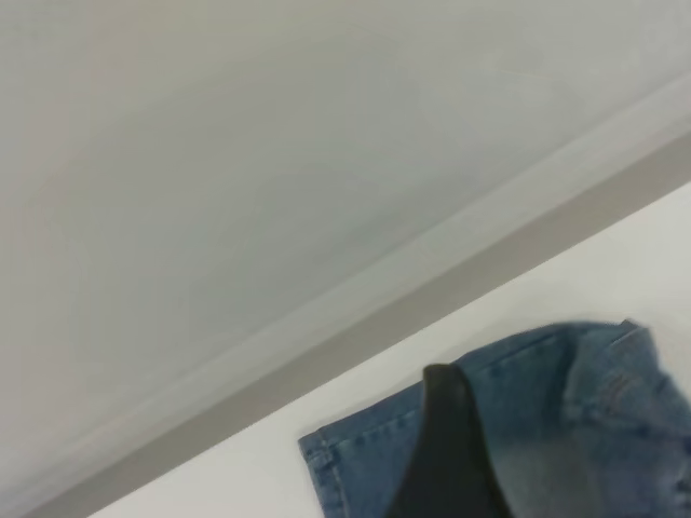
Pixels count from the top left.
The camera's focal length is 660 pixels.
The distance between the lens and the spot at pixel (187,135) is 0.35 m.
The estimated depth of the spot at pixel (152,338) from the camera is 0.48 m.
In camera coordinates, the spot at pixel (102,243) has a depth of 0.39 m.
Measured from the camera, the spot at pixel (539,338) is 0.52 m away.
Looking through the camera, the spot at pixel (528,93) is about 0.45 m away.
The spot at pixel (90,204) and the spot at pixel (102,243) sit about 0.03 m from each other.
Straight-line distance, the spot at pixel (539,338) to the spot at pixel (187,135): 0.31 m.
